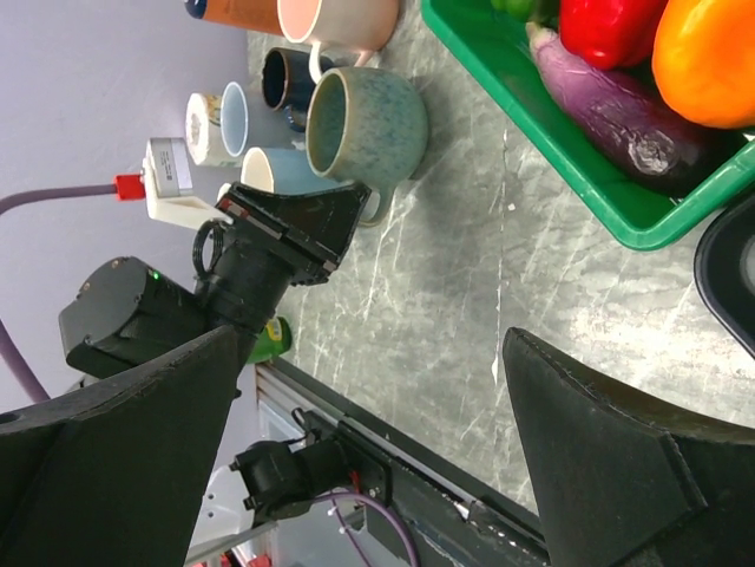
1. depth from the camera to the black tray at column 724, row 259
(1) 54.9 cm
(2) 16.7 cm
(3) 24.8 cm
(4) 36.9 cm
3
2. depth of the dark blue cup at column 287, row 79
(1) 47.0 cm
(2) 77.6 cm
1
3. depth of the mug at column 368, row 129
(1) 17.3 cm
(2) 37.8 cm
2
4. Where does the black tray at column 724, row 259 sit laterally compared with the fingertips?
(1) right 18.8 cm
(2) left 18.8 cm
1
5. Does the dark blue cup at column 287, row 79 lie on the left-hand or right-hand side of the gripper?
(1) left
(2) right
1
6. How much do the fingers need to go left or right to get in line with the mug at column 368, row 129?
Left 1.1 cm.
